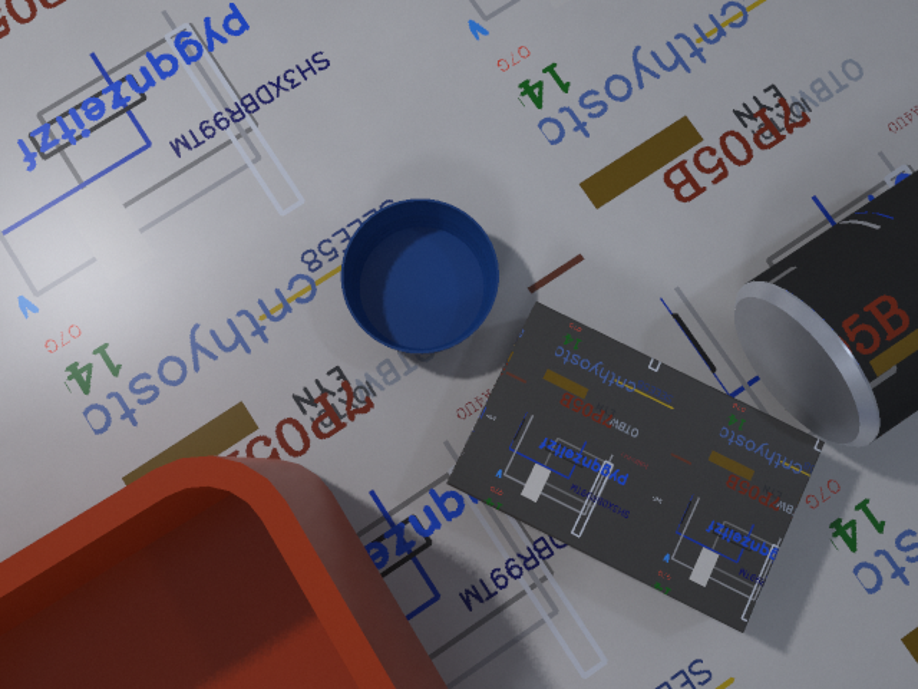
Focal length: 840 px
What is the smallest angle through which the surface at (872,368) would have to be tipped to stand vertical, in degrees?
75
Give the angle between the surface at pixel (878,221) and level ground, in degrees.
54
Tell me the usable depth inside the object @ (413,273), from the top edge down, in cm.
2
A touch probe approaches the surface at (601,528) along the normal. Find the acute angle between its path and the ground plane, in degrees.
90
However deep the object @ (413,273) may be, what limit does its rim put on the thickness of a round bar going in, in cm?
6
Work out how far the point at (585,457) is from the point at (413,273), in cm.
11
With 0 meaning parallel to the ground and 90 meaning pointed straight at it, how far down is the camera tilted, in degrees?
82
